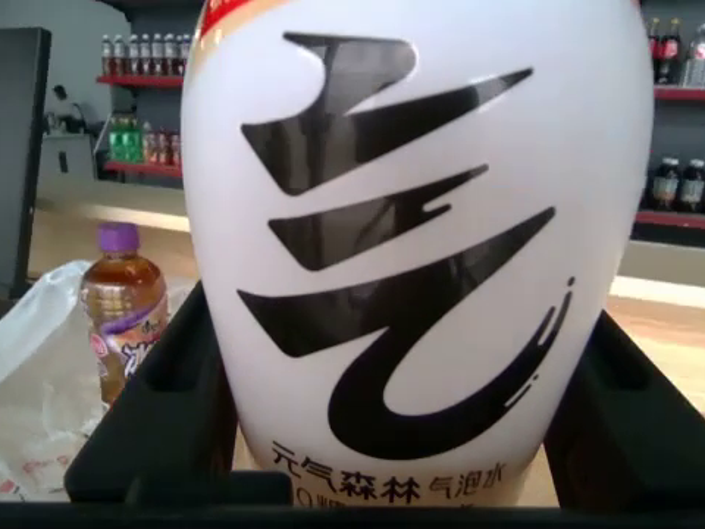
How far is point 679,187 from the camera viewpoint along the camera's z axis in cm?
171.7

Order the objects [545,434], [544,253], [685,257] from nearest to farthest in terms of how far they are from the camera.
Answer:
[544,253]
[545,434]
[685,257]

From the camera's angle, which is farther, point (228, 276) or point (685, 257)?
point (685, 257)

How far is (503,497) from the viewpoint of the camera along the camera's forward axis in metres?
0.09

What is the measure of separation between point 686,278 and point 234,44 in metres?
0.50

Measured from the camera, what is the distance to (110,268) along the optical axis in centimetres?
36.9

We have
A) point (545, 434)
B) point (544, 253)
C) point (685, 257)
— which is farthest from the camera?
point (685, 257)

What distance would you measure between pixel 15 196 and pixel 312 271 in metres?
0.56

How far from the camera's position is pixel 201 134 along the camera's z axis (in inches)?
2.43

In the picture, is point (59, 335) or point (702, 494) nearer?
point (702, 494)

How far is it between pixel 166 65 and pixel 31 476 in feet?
7.22

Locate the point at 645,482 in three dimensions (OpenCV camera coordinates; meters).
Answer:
(0.039, 0.029, 0.064)

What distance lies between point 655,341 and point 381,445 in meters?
0.56

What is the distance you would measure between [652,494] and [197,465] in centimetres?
6.1

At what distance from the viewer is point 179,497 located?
0.06m

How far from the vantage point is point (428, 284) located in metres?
0.06

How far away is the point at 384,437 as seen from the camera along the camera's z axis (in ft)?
0.24

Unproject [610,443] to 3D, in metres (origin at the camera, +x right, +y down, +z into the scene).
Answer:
(0.038, 0.026, 0.071)

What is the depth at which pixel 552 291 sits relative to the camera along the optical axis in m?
0.06

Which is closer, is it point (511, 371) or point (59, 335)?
point (511, 371)

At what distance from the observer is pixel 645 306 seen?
0.52 metres

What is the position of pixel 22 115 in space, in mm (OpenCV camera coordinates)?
(-341, -154, 490)
